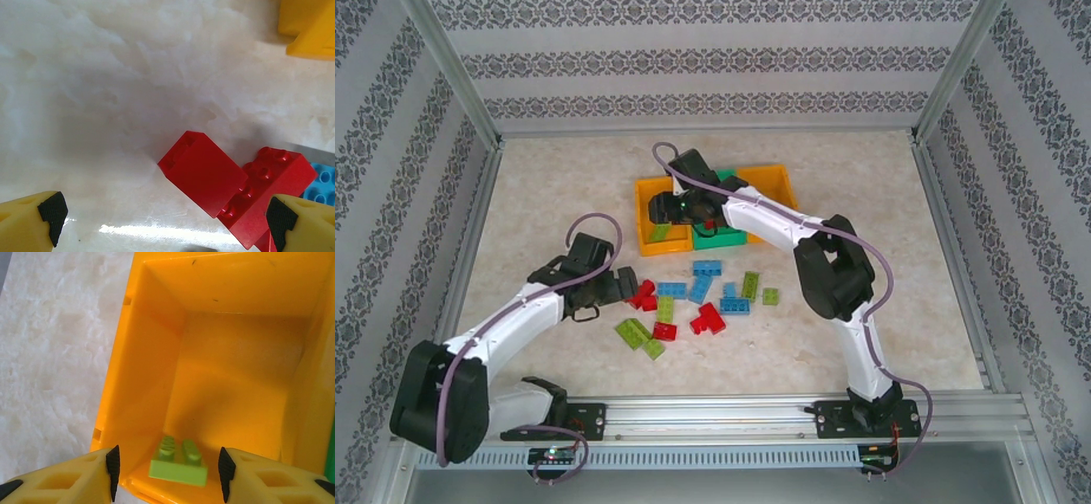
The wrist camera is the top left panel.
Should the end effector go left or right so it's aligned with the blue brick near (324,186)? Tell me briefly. The blue brick near (324,186) is positioned to the gripper's right.
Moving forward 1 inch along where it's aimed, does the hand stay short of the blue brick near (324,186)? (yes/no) yes
